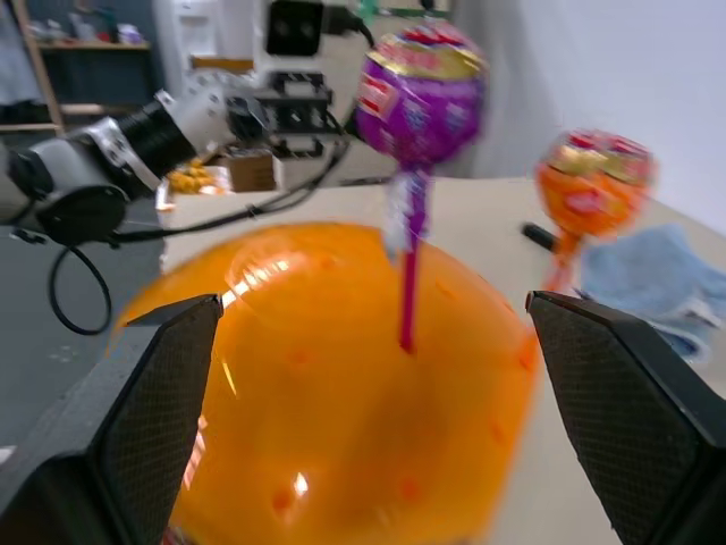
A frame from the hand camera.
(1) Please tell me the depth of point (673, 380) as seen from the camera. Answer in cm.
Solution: 6.3 cm
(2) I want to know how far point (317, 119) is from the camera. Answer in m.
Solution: 0.319 m
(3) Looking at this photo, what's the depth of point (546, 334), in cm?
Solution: 9.8 cm
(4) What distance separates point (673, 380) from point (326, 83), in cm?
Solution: 32.6 cm
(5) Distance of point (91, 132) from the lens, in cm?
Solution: 33.3 cm
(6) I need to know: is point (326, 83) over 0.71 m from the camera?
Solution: no
